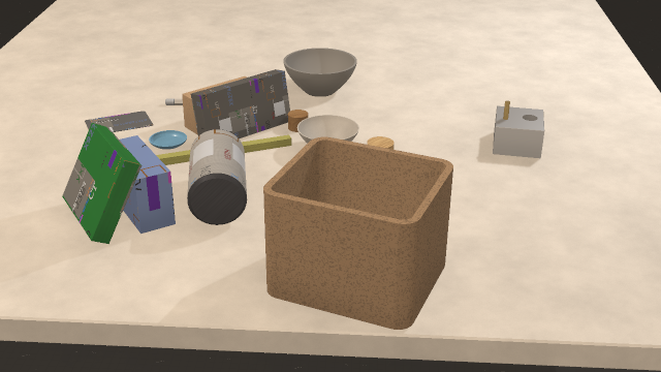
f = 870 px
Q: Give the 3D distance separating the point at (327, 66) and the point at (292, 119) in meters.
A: 0.191
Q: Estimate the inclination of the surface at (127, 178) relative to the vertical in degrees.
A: 0
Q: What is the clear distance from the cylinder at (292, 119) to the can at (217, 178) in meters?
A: 0.140
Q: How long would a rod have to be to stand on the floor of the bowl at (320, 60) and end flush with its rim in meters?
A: 0.045
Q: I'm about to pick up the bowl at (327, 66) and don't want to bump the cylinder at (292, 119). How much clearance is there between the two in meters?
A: 0.071
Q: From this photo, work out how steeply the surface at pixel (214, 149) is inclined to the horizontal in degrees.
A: 3
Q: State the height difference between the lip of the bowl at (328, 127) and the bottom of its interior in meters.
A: 0.024
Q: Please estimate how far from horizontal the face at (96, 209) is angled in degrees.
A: 61
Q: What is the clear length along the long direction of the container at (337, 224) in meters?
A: 0.139
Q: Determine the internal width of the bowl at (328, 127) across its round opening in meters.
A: 0.079
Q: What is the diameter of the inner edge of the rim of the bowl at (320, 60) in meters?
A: 0.104
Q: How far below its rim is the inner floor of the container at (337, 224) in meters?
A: 0.109
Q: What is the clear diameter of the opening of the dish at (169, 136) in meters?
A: 0.047
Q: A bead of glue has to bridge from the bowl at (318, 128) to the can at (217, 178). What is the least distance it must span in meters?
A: 0.087
